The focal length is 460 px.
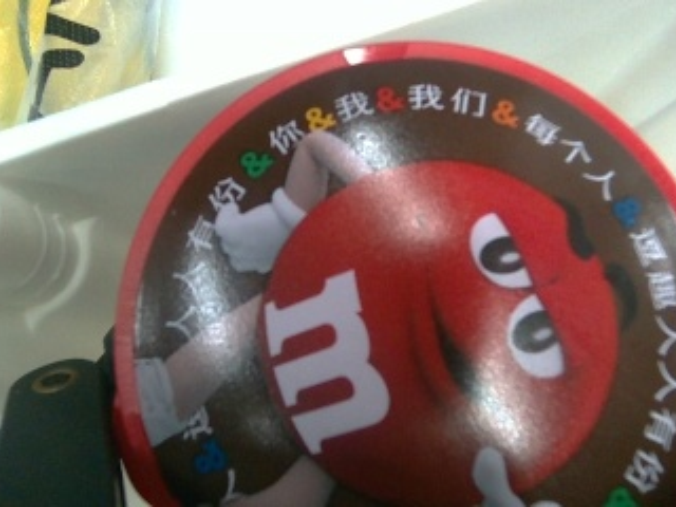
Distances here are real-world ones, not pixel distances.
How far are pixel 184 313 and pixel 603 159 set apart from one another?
44mm

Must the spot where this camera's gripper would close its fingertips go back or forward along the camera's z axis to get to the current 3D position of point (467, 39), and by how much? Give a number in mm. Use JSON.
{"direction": "back", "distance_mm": 28}

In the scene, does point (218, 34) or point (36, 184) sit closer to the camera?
point (36, 184)

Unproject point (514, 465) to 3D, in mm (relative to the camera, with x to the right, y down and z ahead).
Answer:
(16, 19, 42)

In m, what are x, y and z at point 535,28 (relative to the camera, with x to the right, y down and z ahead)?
(0.040, -0.045, 0.092)

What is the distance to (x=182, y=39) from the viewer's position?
6.22 inches

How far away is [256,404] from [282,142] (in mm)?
26

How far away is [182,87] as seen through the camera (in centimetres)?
7.0

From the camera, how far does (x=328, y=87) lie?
0.047 metres

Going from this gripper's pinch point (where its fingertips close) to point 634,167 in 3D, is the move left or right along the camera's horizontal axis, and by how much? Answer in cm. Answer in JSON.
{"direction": "right", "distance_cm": 2.1}

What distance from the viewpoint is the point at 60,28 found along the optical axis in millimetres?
111

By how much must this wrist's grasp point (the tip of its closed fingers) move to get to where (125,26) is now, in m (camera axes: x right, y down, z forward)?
(-0.063, -0.064, 0.003)

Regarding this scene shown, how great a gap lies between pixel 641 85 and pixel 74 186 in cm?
15.1

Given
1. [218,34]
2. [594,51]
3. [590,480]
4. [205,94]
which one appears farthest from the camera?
[218,34]

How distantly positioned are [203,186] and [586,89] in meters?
0.128

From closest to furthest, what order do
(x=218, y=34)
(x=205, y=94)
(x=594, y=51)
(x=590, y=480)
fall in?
(x=590, y=480) < (x=205, y=94) < (x=594, y=51) < (x=218, y=34)

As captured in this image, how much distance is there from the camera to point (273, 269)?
0.044 meters

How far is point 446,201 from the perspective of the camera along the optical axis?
0.045 meters

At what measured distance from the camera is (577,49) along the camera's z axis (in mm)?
108

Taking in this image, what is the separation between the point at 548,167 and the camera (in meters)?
0.046

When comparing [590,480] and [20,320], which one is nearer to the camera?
[590,480]

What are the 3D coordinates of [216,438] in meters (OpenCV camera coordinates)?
(-0.011, 0.017, 0.042)

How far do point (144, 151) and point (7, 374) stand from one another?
0.043 meters

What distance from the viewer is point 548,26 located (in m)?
0.094

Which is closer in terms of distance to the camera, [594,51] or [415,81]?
[415,81]

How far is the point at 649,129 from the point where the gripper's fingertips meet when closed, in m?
0.108
